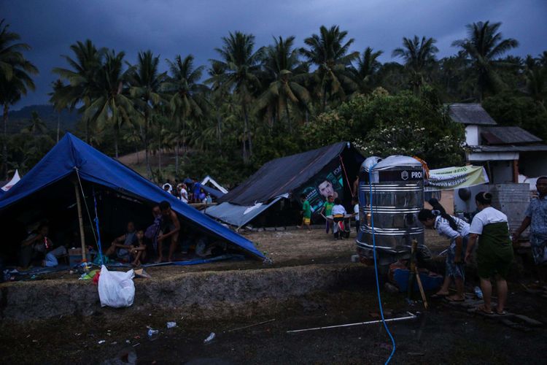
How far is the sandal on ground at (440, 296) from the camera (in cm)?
614.1
